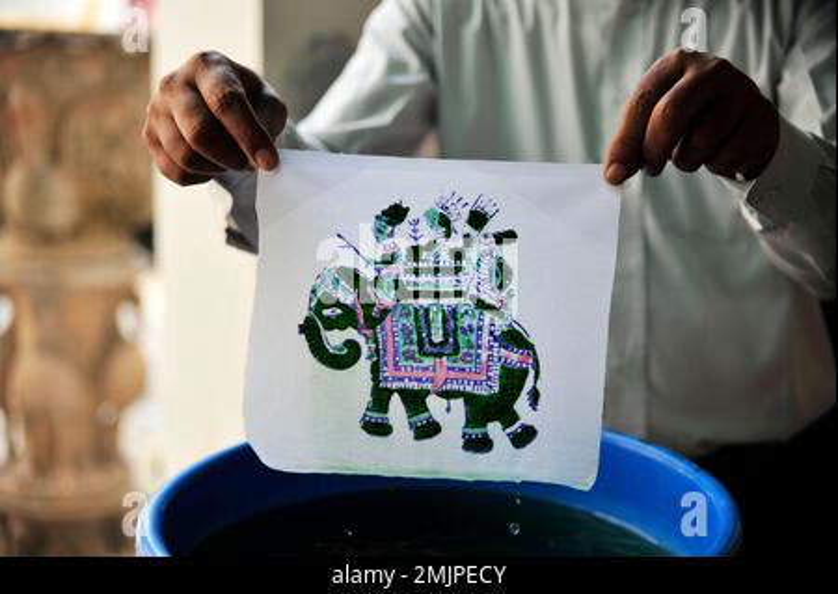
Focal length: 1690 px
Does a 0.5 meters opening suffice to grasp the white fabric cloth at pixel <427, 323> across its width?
yes
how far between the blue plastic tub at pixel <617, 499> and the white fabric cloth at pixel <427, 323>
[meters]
As the crow flies, the blue plastic tub at pixel <617, 499> to the white fabric cloth at pixel <427, 323> is 0.22 meters.
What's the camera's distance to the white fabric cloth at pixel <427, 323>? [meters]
From where the picture was taken, the white fabric cloth at pixel <427, 323> is about 1.19 meters away.
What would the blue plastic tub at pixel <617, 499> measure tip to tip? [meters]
Tip to tip, the blue plastic tub at pixel <617, 499> measures about 0.43 meters.
